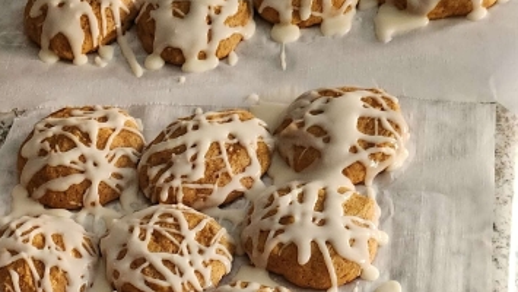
Question: Distance of the iced pumpkin cookie located at column 167, row 256 from the lens in inches? Leave out the unit.
Answer: 29

